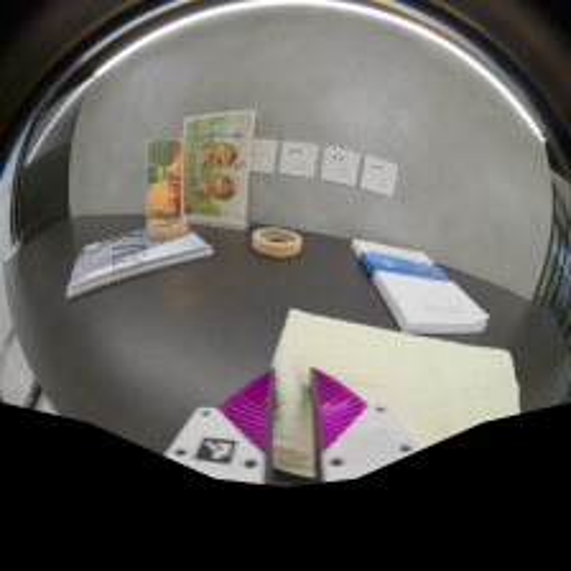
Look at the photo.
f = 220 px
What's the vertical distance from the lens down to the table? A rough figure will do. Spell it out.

Eighteen centimetres.

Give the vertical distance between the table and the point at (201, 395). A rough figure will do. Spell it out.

Zero centimetres.

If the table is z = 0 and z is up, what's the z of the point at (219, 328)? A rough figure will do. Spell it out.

Zero centimetres.

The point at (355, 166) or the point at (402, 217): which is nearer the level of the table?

The point at (402, 217).

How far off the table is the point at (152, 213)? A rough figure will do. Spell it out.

Seven centimetres.

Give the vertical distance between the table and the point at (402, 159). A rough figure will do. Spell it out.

Twenty-five centimetres.

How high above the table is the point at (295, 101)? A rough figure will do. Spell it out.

Thirty-five centimetres.

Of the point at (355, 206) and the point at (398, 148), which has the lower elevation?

The point at (355, 206).

